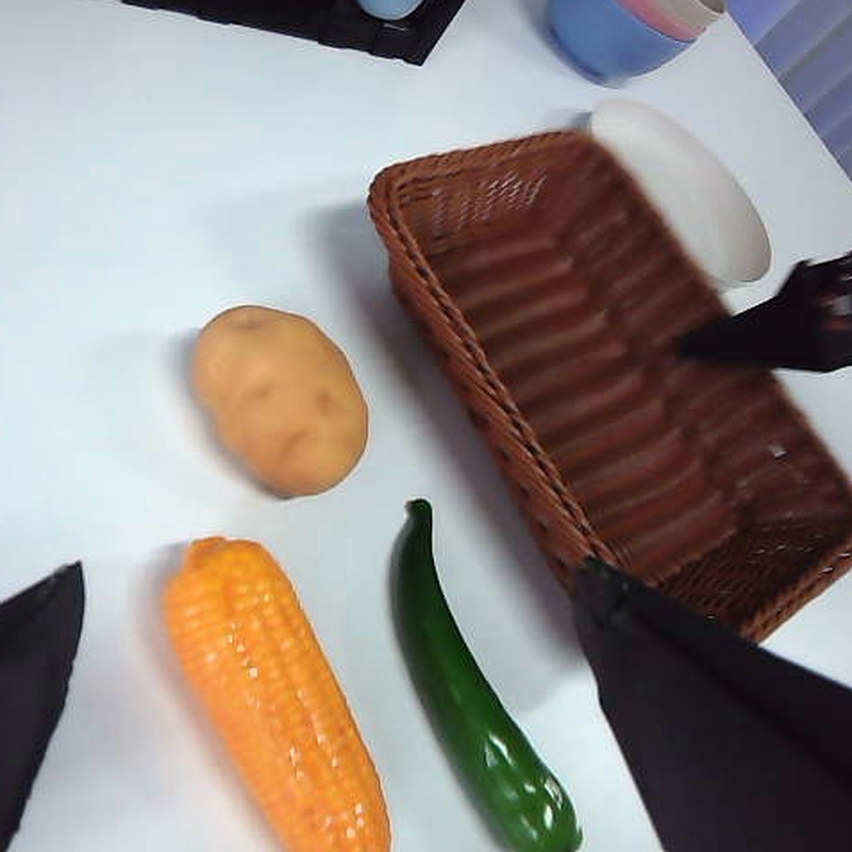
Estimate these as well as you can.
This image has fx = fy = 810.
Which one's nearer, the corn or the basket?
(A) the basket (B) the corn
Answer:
(B)
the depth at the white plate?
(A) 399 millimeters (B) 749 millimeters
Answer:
(B)
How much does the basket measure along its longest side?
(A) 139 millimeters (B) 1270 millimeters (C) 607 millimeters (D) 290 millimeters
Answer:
(D)
